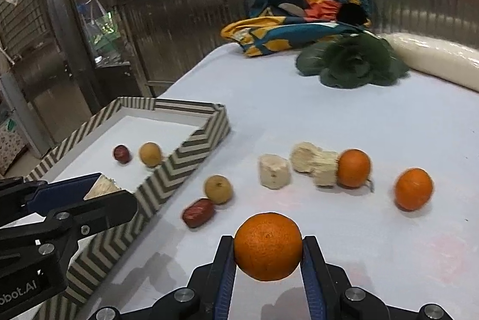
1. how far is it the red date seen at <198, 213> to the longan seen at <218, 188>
0.026 meters.
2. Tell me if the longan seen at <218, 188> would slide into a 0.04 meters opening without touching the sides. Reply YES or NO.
YES.
